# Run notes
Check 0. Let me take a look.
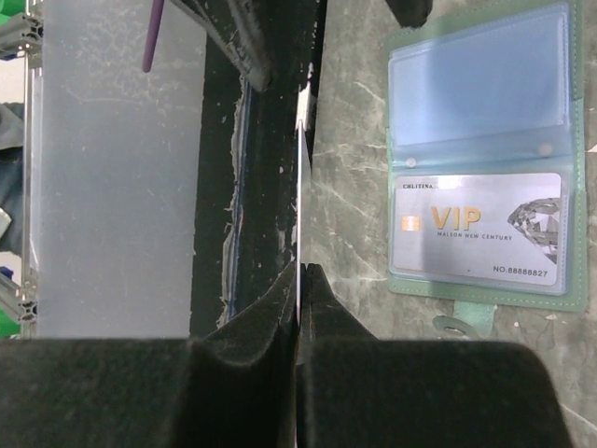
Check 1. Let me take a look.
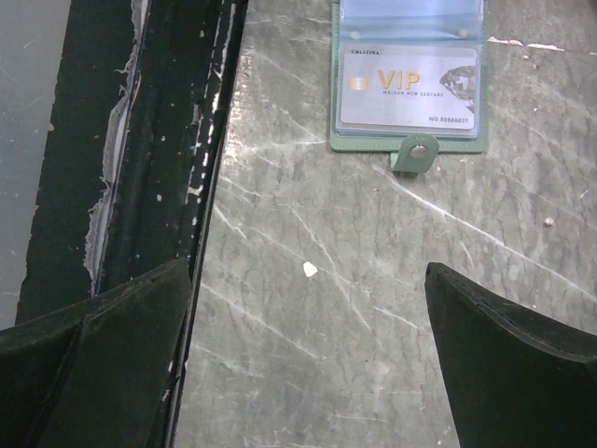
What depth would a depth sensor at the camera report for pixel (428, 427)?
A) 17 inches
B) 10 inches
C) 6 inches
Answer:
B) 10 inches
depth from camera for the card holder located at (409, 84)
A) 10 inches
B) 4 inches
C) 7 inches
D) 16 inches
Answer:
A) 10 inches
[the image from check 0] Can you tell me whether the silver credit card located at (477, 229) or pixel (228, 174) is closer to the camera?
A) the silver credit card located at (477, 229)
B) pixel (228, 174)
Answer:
A) the silver credit card located at (477, 229)
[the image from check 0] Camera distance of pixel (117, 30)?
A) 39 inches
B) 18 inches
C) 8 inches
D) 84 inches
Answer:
B) 18 inches
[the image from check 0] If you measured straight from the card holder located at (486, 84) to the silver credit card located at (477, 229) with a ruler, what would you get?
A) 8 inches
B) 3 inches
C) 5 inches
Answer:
B) 3 inches
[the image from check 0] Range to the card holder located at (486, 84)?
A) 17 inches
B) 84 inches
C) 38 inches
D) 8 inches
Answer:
D) 8 inches
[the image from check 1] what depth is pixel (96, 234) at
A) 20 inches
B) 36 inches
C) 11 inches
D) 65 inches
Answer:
C) 11 inches
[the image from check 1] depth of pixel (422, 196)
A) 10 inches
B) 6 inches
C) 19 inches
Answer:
A) 10 inches
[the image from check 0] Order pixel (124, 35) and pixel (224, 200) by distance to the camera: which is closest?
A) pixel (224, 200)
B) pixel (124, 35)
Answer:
A) pixel (224, 200)
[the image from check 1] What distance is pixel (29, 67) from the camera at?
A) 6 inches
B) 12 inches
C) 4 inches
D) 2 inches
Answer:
B) 12 inches
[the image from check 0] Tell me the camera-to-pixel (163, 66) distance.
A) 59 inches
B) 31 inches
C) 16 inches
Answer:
C) 16 inches
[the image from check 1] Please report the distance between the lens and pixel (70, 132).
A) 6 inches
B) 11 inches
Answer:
B) 11 inches
